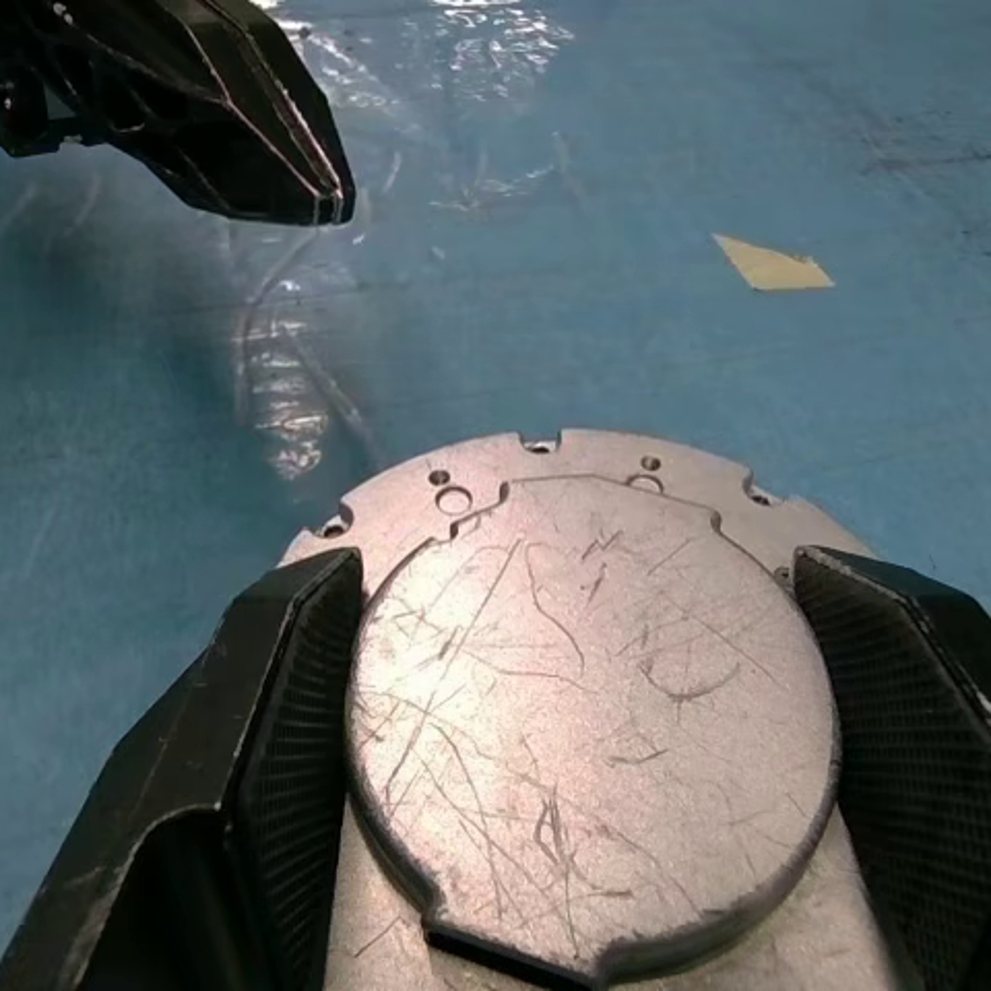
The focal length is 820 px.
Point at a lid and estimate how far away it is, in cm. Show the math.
Pixel: (595, 721)
Opposite edges: (446, 537), (732, 934)
Size in the image = sqrt((732 - 446)^2 + (934 - 537)^2) = 489 px
True size: about 5.1 cm
Depth = focal length * true size / size in the image = 820 * 5.1 / 489 = 8.6 cm
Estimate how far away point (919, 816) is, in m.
0.072
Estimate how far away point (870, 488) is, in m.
0.180
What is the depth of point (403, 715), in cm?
8.4
